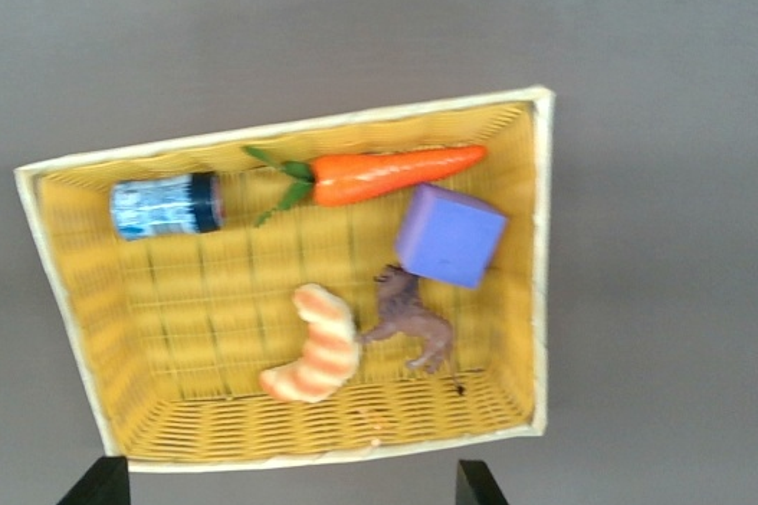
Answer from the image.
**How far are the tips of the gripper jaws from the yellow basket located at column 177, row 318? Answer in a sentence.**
From the end effector fingertips to the yellow basket located at column 177, row 318 it is 14.7 inches.

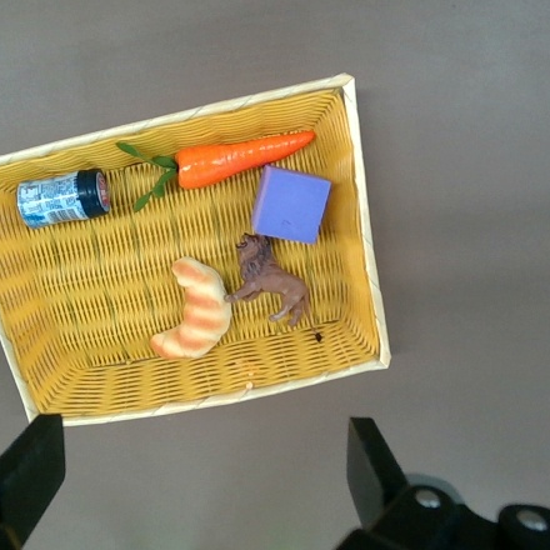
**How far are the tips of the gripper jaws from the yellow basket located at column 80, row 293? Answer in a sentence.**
From the end effector fingertips to the yellow basket located at column 80, row 293 it is 16.3 inches.

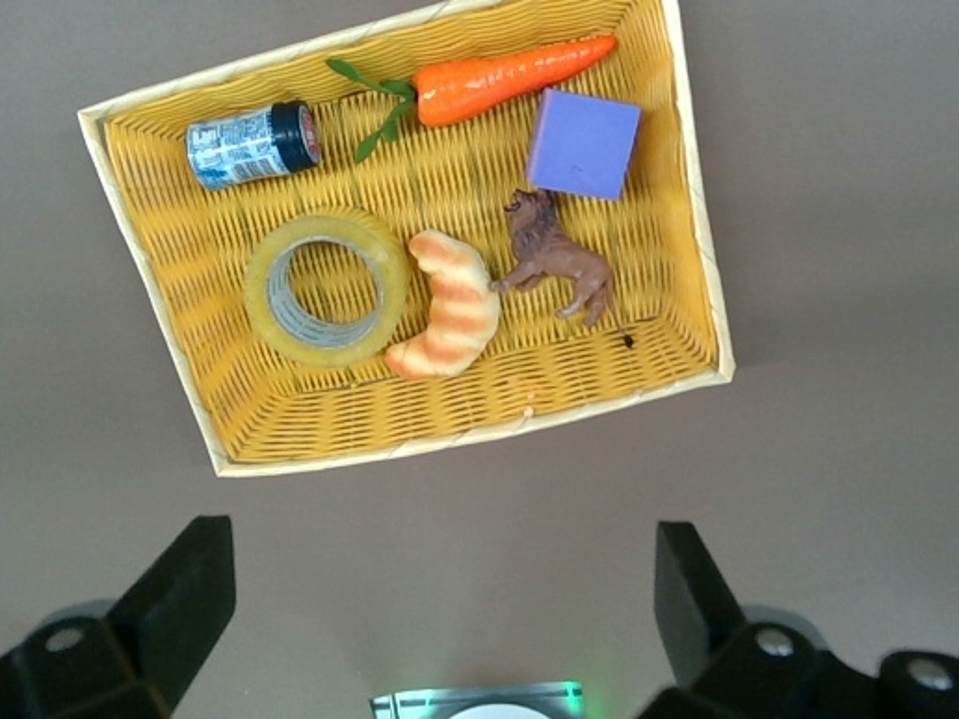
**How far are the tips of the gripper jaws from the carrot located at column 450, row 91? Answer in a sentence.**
From the end effector fingertips to the carrot located at column 450, row 91 it is 14.4 inches.

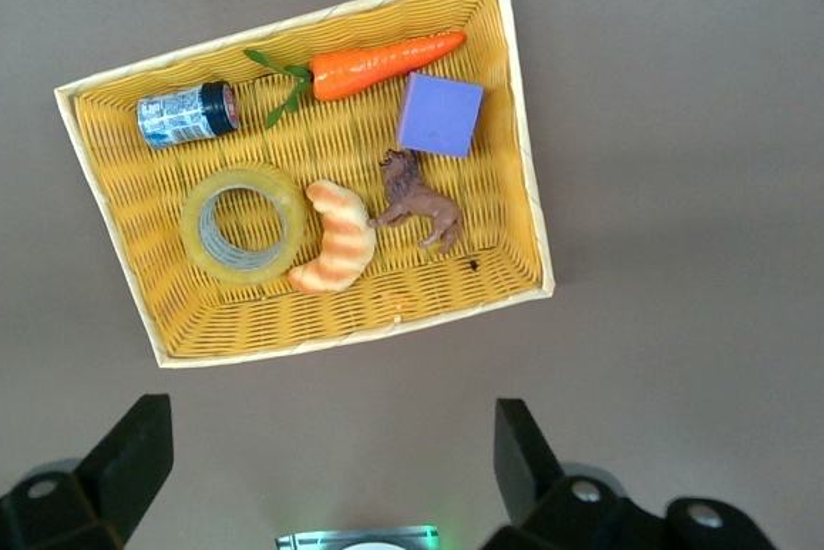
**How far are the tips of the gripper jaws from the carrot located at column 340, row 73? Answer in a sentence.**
From the end effector fingertips to the carrot located at column 340, row 73 it is 14.4 inches.

